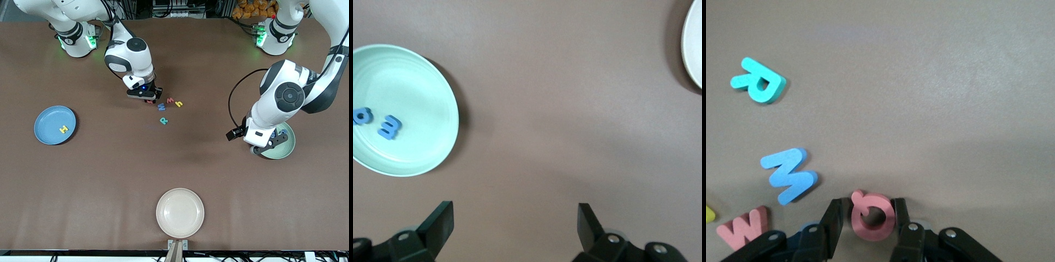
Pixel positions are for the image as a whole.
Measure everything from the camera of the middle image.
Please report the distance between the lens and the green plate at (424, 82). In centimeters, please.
32.2
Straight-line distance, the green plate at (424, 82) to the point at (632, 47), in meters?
0.323
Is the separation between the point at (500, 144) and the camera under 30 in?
yep
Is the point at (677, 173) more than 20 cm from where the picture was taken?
yep
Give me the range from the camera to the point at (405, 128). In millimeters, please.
341
